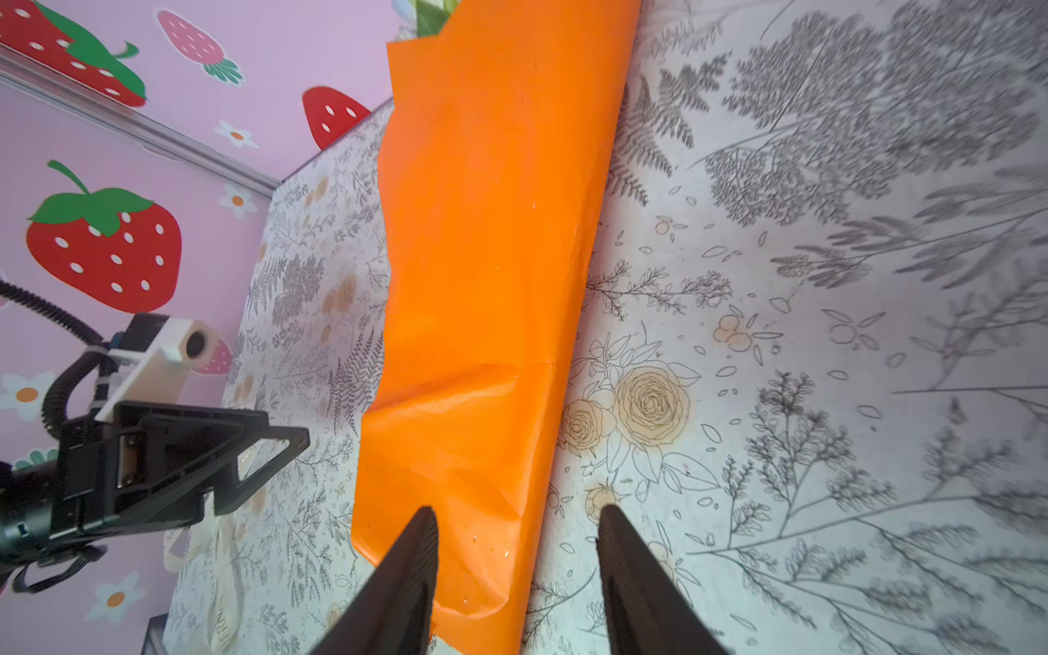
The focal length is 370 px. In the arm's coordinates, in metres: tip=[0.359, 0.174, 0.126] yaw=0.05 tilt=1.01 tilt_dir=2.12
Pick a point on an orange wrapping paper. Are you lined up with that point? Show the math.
Orange wrapping paper: at (507, 89)
Where the gripper would land if it went straight down: (656, 498)
Gap right in the picture ≈ -0.045 m
Gap up in the picture ≈ 0.237 m
Picture right, in the arm's axes = (cos(yaw), sin(yaw)) = (cos(0.05), sin(0.05)) = (0.999, 0.050)
Picture up, in the arm's axes = (-sin(yaw), cos(yaw)) = (-0.050, 0.999)
Move = gap right × picture right + gap up × picture up = -0.045 × (0.999, 0.050) + 0.237 × (-0.050, 0.999) = (-0.057, 0.235) m
New position = tip + move = (0.359, 0.174) + (-0.057, 0.235) = (0.302, 0.409) m
Length of the move = √((-0.057)² + 0.235²) = 0.242 m
Lined up (within 0.02 m)? 0.242 ≥ 0.02, so no
